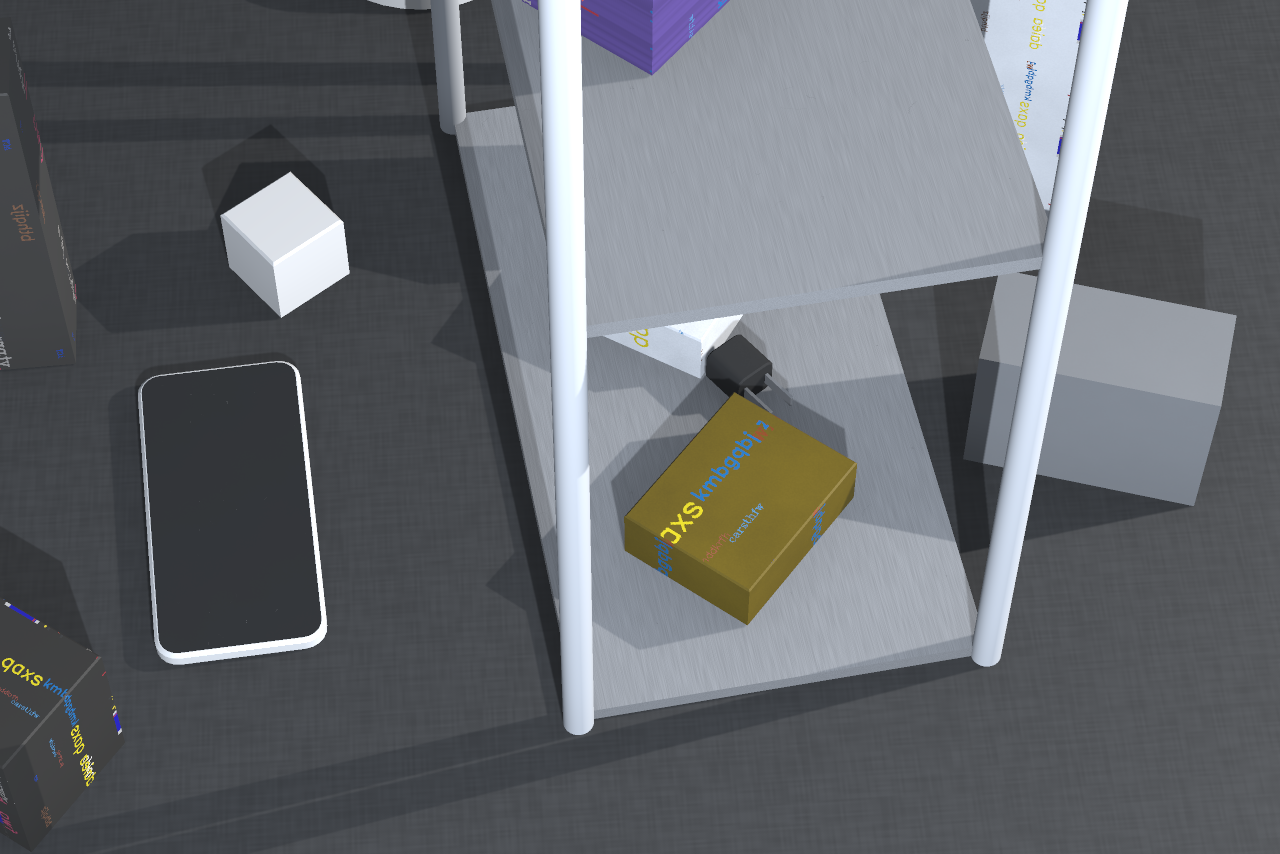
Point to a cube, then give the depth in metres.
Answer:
[285,244], 1.388 metres

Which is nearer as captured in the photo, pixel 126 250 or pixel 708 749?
pixel 708 749

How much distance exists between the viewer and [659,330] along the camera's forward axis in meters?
1.372

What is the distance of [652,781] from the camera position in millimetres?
1270

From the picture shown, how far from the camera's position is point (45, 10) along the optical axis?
1530 mm

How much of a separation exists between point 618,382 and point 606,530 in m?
0.083

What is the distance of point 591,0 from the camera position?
3.684 feet

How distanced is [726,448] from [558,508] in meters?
0.195

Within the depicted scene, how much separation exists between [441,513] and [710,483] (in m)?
0.126

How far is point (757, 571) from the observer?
1289 millimetres

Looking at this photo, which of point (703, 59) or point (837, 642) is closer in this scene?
point (703, 59)

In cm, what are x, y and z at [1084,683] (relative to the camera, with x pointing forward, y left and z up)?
(129.9, -19.3, -11.2)

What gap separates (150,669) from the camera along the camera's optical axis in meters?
1.301

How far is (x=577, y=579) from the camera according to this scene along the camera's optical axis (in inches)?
46.56

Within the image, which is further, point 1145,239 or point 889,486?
point 1145,239

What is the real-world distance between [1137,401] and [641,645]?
0.791 feet

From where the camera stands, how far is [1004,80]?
136.8 cm

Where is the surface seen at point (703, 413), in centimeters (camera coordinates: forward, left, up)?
(137.4, -2.9, 0.6)

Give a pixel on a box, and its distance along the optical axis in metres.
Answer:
(740,507), 1.309 metres
